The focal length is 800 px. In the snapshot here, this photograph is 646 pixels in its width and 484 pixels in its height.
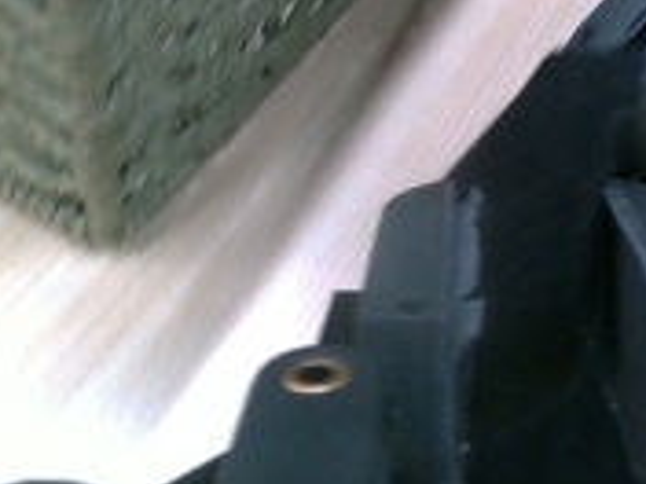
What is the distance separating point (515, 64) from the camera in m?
0.221

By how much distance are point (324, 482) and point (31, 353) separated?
114 millimetres

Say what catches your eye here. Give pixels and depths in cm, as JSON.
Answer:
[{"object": "fabric", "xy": [541, 254], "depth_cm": 9.0}]

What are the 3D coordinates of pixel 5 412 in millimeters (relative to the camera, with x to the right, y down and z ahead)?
(-55, 30, 153)

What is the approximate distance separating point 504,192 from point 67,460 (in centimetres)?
9.5

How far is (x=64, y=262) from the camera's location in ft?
0.560

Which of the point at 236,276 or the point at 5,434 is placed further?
the point at 236,276

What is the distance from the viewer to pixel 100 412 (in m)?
0.155

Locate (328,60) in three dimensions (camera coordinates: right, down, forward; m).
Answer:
(0.002, -0.048, 0.212)

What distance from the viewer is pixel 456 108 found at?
0.209 metres

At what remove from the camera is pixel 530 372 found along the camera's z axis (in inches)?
3.28

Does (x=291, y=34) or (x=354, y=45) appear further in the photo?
(x=354, y=45)

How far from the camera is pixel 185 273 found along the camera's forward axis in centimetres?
17.2

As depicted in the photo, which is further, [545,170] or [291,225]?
[291,225]

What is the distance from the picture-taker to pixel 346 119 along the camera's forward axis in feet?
0.661

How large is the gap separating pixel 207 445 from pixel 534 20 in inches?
6.17

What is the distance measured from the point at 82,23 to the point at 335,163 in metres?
0.081

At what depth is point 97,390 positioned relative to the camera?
0.157 m
